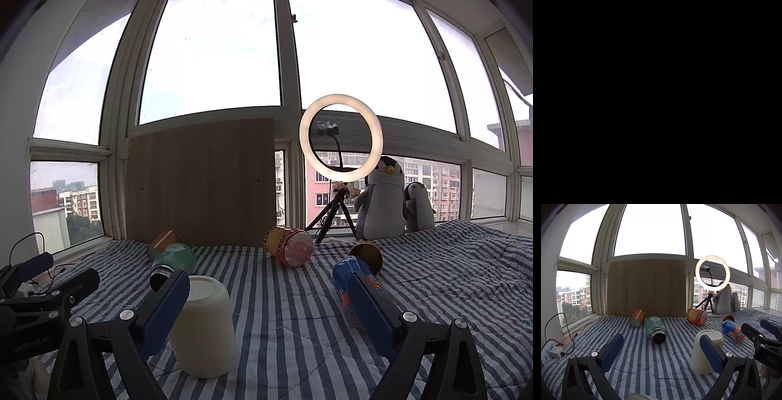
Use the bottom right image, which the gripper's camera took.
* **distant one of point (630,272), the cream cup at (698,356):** point (630,272)
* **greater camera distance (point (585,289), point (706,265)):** point (706,265)
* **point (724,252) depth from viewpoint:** 65.0 centimeters
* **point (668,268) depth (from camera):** 58.1 centimeters
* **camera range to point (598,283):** 57.2 centimeters
